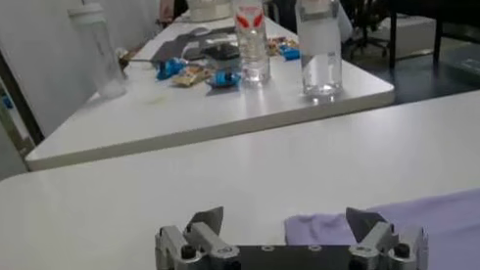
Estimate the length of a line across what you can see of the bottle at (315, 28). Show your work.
Actual size ≈ 6.3 cm
Edge pixels: (298, 30), (338, 26)
Apparent size = √((338 - 298)² + (30 - 26)²) = 40 px
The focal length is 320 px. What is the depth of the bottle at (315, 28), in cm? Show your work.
Depth = focal length · actual size / apparent size = 320 · 6.3 / 40 = 50.4 cm
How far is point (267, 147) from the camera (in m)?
0.410
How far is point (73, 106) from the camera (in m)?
2.067
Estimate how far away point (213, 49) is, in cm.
91.5
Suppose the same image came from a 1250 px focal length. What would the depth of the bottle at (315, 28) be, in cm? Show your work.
Depth = focal length · actual size / apparent size = 1250 · 6.3 / 40 = 196.9 cm
